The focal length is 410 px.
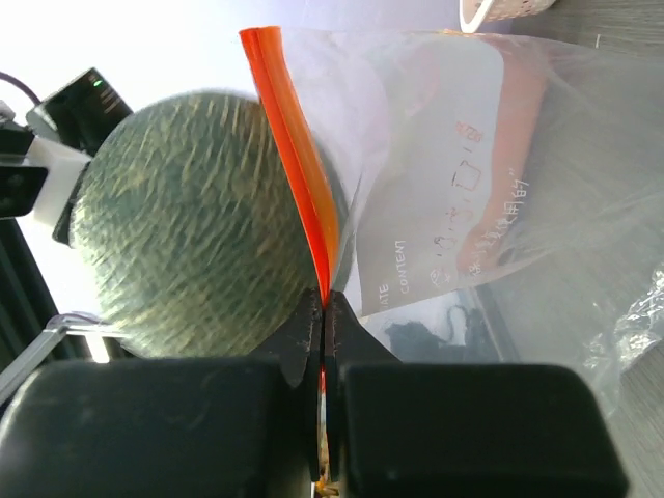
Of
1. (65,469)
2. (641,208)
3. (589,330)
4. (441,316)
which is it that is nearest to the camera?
(65,469)

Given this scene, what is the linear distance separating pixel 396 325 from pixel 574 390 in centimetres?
57.9

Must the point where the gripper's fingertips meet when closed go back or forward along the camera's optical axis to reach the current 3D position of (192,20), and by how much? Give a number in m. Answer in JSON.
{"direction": "forward", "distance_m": 0.480}

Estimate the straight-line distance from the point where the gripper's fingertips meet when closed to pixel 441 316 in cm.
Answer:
50.0

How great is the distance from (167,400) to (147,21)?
749 millimetres

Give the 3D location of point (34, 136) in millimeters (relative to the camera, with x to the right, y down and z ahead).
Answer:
(-180, -68, 242)

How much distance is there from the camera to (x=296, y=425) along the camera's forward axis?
5.2cm

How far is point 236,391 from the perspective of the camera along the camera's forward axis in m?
0.03

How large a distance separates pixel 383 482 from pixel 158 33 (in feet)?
2.48

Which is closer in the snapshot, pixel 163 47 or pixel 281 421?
pixel 281 421

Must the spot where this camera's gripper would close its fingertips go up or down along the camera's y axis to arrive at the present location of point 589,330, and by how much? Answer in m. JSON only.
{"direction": "down", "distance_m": 0.051}

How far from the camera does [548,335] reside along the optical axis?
0.41 m

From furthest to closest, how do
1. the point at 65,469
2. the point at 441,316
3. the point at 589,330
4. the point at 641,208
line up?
the point at 441,316 → the point at 589,330 → the point at 641,208 → the point at 65,469

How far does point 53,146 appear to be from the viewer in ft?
0.83

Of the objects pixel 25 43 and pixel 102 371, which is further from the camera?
pixel 25 43

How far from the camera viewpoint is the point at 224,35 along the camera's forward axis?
2.103ft

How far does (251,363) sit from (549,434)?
25 millimetres

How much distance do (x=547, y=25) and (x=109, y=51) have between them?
0.63 meters

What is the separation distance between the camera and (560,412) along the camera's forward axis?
3.2 centimetres

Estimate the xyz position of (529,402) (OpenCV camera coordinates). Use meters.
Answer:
(0.016, 0.013, 0.033)

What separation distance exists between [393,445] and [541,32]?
0.56 meters

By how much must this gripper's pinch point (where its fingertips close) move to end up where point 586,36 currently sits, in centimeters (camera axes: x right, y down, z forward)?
(23.5, -21.3, 22.0)

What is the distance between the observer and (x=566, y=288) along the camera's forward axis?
1.248ft

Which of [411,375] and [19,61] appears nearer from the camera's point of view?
[411,375]

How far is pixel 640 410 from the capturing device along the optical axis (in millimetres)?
278

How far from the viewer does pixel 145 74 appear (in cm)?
65.7

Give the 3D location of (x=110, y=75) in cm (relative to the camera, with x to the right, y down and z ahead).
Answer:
(-36.5, -28.4, 65.8)
